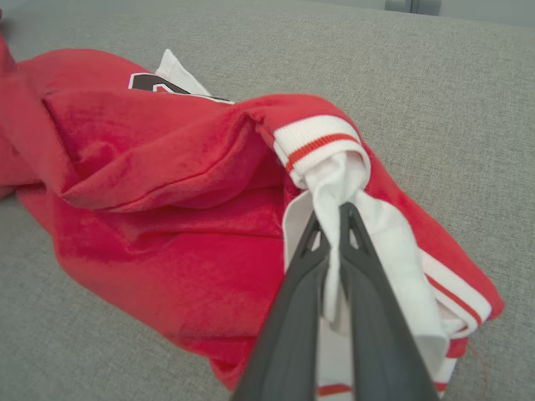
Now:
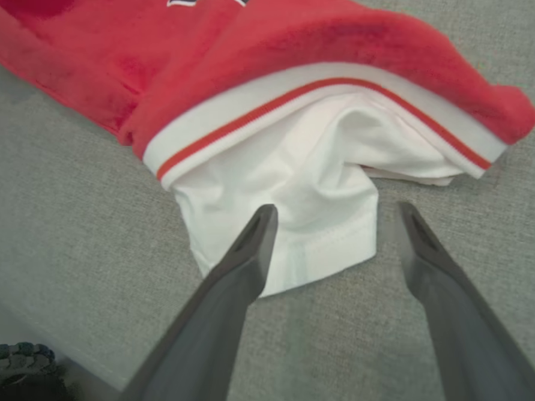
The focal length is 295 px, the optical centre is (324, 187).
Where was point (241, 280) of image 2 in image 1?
on the gripper
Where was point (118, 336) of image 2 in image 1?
out of view
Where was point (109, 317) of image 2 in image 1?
out of view
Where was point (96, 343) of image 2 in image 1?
out of view
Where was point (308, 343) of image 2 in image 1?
out of view
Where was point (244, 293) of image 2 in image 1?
on the gripper
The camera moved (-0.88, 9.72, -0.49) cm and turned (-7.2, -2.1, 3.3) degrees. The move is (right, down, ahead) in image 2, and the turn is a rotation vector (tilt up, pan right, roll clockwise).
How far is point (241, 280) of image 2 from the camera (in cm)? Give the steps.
In image 1: it moves with the camera, so can't triangulate
Estimated depth ≈ 7.1 cm
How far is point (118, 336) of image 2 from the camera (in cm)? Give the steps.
In image 1: out of view, so can't triangulate
Estimated depth ≈ 14.3 cm
